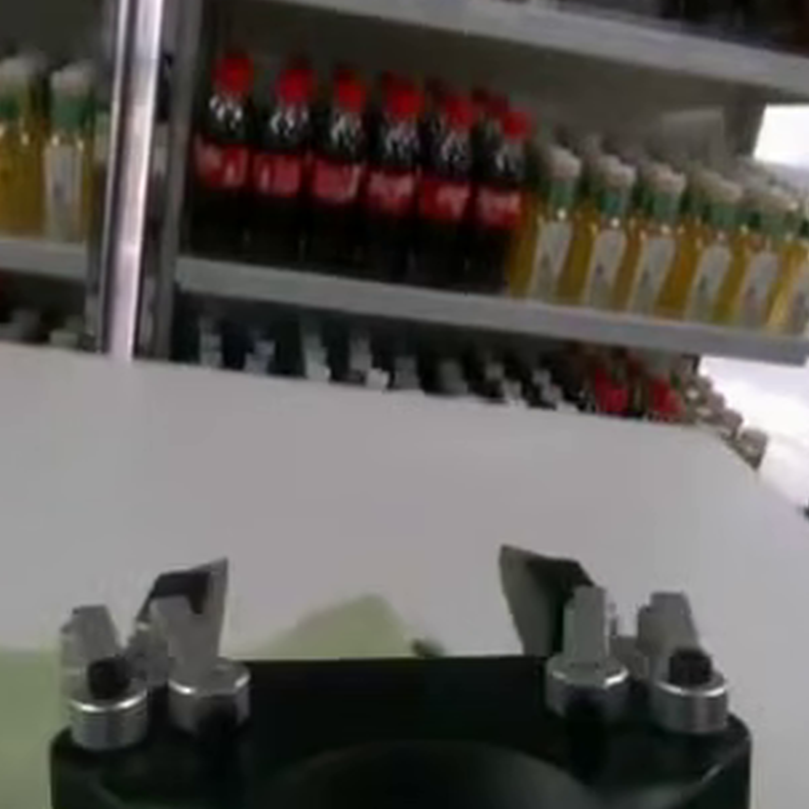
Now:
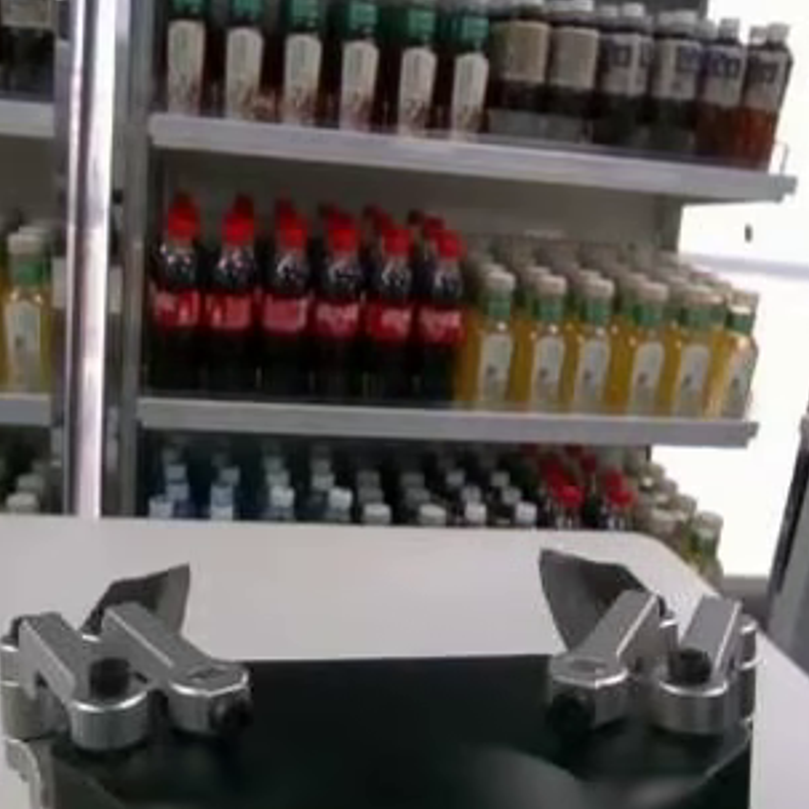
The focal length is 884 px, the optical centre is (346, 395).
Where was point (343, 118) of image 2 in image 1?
out of view
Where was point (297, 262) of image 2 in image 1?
[352, 128]
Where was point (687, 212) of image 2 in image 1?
[771, 112]
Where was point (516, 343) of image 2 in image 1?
[575, 233]
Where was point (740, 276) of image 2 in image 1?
out of view
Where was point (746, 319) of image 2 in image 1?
out of view
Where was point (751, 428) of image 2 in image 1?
out of view
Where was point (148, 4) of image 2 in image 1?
out of view
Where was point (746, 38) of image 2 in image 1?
out of view
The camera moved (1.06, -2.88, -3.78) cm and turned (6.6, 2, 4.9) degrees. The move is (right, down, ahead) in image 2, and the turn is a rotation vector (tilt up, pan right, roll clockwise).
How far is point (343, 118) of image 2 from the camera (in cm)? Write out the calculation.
Match in image 1: out of view, so can't triangulate
Depth by eye ~ 114.2 cm
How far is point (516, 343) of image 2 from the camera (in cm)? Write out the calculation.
Match in image 1: (575, 233)
Lens distortion: small
Without the rotation = (575, 233) rotated by (-6.6, -2, -4.9) degrees = (529, 320)
Shift in y = 320 - 343 = -23 px
Pixels from centre = 320 - 395 = -75 px
Depth = (focal length * move down - pixels from centre * move ahead) / shift = (884 * (-2.88) - (-75) * (-3.78)) / (-23) = (-2545.92 - 283.5) / (-23) = -2829.42 / (-23) = 123.0 cm
